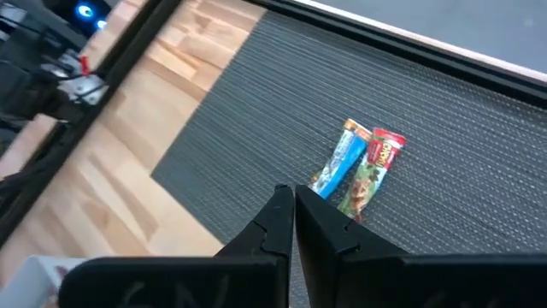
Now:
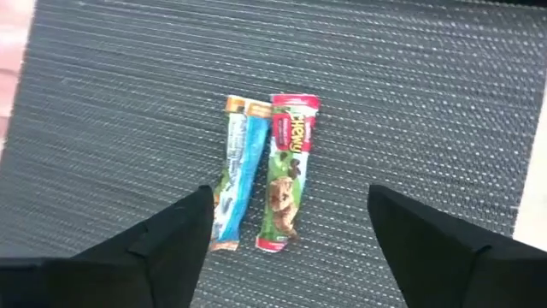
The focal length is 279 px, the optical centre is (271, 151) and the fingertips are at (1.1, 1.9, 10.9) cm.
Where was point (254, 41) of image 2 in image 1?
[373, 92]
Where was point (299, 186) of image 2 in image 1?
[374, 188]
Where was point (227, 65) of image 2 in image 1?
[351, 102]
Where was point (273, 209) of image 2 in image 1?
[352, 195]
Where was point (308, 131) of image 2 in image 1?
[391, 156]
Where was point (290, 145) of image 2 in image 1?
[376, 161]
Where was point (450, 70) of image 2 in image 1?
[510, 151]
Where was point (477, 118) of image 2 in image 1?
[522, 190]
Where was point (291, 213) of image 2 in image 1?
[363, 202]
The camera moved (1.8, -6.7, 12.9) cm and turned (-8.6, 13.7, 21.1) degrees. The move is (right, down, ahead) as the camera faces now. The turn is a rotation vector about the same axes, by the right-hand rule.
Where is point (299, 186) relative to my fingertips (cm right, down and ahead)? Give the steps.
Same point in image 1: (374, 188)
Lens distortion: small
With the camera's turn undone = (374, 188) rotated by (8.6, -13.7, -21.1) degrees = (303, 120)
Parallax in y = 120 - 186 = -66 px
Pixels from centre = 120 - 151 = -31 px
Depth = (focal length × move down - pixels from centre × move ahead) / parallax = (279 × (-6.7) - (-31) × 12.9) / (-66) = (-1869.3 - (-399.9)) / (-66) = -1469.4 / (-66) = 22.3 cm
Right of the camera = (x - centre x) × depth / focal length = (299 - 271) × 22.3 / 279 = 2.2 cm
Down from the camera = (y - centre y) × depth / focal length = (186 - 151) × 22.3 / 279 = 2.8 cm
Offset = (right, down, depth) - fingertips = (2.2, 2.8, 22.3) - (1.1, 1.9, 10.9) = (1.1, 0.9, 11.4) cm
Between the fingers? no
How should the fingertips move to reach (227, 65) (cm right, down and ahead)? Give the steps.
Same point in image 1: (351, 102)
Lens distortion: small
With the camera's turn undone = (351, 102) rotated by (8.6, -13.7, -21.1) degrees = (255, 46)
Parallax in x = 255 - 227 = 28 px
Pixels from centre = 255 - 271 = -16 px
Depth = (focal length × move right - pixels from centre × move ahead) / parallax = (279 × 1.8 - (-16) × 12.9) / 28 = (502.2 - (-206.4)) / 28 = 708.6 / 28 = 25.3 cm
Right of the camera = (x - centre x) × depth / focal length = (227 - 271) × 25.3 / 279 = -4.0 cm
Down from the camera = (y - centre y) × depth / focal length = (65 - 151) × 25.3 / 279 = -7.8 cm
Offset = (right, down, depth) - fingertips = (-4.0, -7.8, 25.3) - (1.1, 1.9, 10.9) = (-5.1, -9.7, 14.4) cm
Between the fingers? no
